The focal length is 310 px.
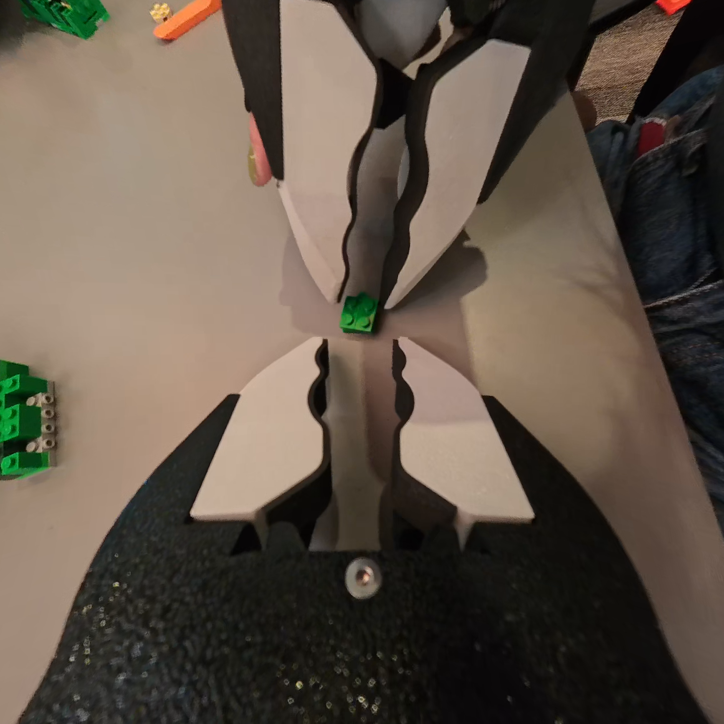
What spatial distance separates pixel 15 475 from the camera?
0.145 meters

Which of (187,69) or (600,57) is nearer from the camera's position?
(187,69)

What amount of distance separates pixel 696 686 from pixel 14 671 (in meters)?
0.257

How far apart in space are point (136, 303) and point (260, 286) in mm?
75

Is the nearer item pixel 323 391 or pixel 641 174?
pixel 323 391

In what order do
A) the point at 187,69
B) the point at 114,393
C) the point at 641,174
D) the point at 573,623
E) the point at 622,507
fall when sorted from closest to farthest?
the point at 573,623 < the point at 622,507 < the point at 114,393 < the point at 641,174 < the point at 187,69

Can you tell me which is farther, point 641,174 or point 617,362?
point 641,174

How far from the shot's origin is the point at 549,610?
4.6cm

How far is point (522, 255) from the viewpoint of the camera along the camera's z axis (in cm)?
15.3

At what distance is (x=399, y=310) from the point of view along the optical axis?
6.04 inches

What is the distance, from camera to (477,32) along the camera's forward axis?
8.9cm

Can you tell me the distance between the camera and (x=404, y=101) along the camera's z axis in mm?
109

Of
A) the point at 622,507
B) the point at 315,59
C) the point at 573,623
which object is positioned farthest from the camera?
the point at 622,507

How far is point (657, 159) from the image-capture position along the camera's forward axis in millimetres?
197

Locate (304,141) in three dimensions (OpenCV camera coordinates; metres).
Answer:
(-0.017, -0.067, 0.093)

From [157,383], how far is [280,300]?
0.077 meters

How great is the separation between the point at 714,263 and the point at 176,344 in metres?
0.290

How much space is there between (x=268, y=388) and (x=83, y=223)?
21.2 centimetres

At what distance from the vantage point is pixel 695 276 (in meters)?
0.173

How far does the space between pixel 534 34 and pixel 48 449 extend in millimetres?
253

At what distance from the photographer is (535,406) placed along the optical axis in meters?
0.132

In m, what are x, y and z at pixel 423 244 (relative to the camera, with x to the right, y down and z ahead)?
(0.024, -0.045, 0.120)

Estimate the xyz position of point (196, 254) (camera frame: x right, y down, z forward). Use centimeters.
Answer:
(-9.8, -6.3, 18.2)
